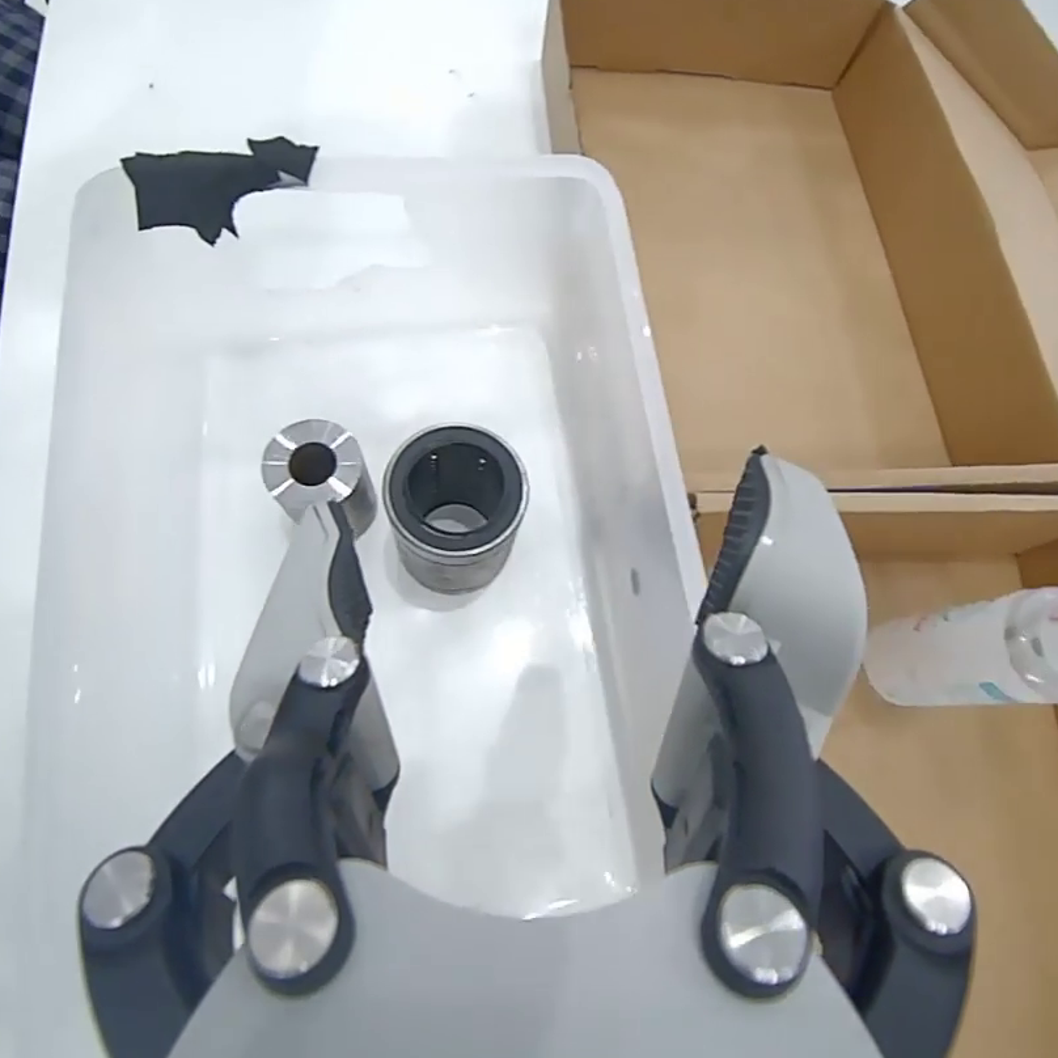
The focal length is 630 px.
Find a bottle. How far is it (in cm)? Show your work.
Pixel: (1045, 642)
Opposite edges: (1040, 589), (1043, 702)
Size in pixels = sqrt((1043 - 1040)^2 + (702 - 589)^2) = 113 px
True size: about 3.8 cm
Depth = focal length * true size / size in pixels = 630 * 3.8 / 113 = 21.2 cm
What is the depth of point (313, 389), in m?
0.30
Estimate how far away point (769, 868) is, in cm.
6.2
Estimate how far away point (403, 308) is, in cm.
30.5
